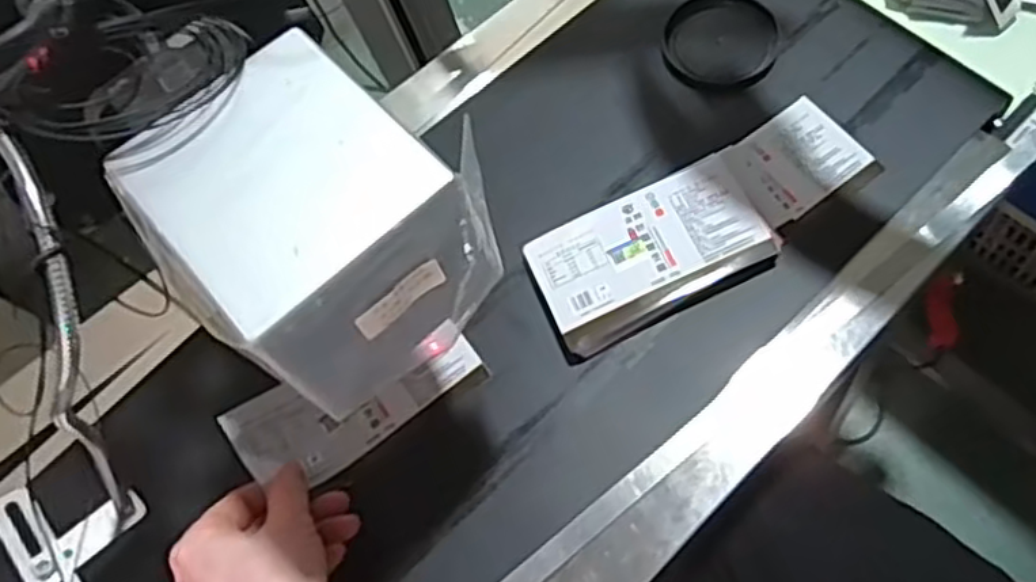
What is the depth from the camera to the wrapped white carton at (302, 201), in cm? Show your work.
Opposite edges: (230, 79), (431, 358)
Real span across the view ≈ 14.6 cm
Span in pixels = sqrt((431 - 230)^2 + (358 - 79)^2) = 344 px
Focal length ≈ 840 px
Distance from the camera = focal length * real span / span in pixels = 840 * 14.6 / 344 = 35.7 cm
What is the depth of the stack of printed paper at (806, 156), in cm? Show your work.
Opposite edges: (744, 197), (842, 127)
Real span across the view ≈ 8.7 cm
Span in pixels = sqrt((842 - 744)^2 + (197 - 127)^2) = 120 px
Distance from the camera = focal length * real span / span in pixels = 840 * 8.7 / 120 = 60.9 cm
